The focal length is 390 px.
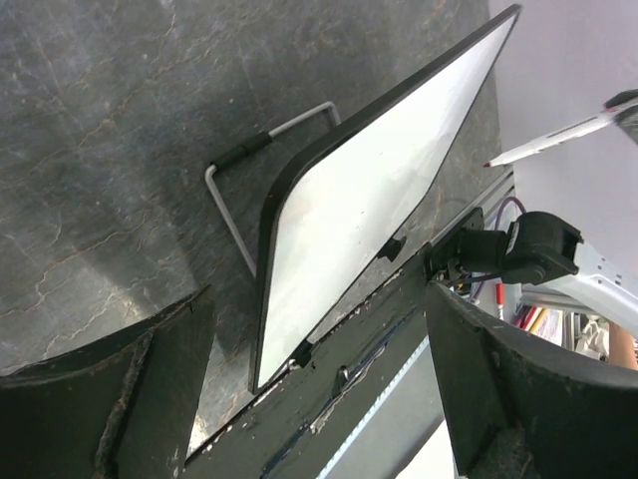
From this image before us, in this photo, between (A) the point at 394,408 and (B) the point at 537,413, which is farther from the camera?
(A) the point at 394,408

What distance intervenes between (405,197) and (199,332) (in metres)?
0.252

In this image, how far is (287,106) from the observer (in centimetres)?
31.9

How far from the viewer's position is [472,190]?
24.77 inches

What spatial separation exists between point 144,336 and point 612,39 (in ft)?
2.549

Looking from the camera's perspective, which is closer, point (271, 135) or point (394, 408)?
point (271, 135)

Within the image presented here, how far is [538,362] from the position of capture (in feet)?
0.238

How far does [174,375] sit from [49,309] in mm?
139

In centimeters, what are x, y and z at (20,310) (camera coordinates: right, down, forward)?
(-15.2, 3.5, 19.2)

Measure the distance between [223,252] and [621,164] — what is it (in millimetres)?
711

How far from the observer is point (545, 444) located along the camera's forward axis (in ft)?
0.226

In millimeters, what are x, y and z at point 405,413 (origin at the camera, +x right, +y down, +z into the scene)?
(101, 218, 490)

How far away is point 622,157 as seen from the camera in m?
0.658

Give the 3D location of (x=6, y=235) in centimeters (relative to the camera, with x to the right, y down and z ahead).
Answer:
(-15.4, -0.3, 18.7)

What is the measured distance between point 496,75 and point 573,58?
0.118m

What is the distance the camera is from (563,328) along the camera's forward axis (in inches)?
48.28

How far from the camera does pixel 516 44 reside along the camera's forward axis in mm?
670

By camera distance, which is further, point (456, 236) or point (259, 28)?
point (456, 236)

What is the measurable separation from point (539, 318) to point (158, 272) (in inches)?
35.50

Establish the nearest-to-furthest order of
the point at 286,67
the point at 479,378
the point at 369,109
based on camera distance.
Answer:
1. the point at 479,378
2. the point at 369,109
3. the point at 286,67

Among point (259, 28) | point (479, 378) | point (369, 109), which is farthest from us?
point (259, 28)

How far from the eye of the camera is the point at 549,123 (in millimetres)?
693

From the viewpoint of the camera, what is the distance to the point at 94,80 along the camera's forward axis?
0.212 m
